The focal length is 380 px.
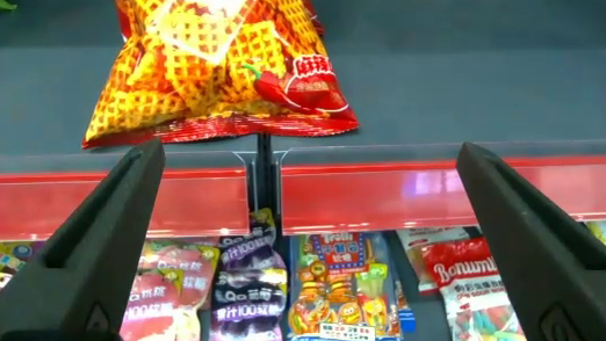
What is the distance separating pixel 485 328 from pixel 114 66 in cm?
52.8

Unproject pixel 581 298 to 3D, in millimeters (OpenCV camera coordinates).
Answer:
(51, 24, 73)

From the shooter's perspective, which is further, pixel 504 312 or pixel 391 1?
pixel 504 312

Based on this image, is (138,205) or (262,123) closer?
(138,205)

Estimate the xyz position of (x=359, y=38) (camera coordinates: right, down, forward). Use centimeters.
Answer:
(4.3, -10.2, 29.8)

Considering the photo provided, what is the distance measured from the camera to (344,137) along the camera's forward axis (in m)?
0.212

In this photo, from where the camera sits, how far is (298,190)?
19.9 cm

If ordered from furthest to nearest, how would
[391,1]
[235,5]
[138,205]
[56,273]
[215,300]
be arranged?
[215,300] > [391,1] > [235,5] > [138,205] > [56,273]

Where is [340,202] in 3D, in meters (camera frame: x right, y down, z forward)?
(0.019, 0.017, 0.202)

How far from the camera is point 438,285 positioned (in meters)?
0.540

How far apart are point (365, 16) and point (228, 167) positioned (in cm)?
20.2

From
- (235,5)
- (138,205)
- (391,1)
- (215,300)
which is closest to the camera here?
(138,205)

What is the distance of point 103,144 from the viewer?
0.200 m

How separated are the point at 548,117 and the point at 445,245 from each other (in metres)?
0.370

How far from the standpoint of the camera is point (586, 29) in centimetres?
32.5

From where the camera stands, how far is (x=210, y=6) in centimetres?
17.7

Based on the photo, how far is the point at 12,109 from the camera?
0.749 ft

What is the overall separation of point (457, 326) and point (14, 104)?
1.746 feet

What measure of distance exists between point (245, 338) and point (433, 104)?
1.259ft

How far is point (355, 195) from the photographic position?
7.92 inches

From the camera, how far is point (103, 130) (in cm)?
18.9

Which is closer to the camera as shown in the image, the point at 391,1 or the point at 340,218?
the point at 340,218

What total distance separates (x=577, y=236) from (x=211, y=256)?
516 millimetres
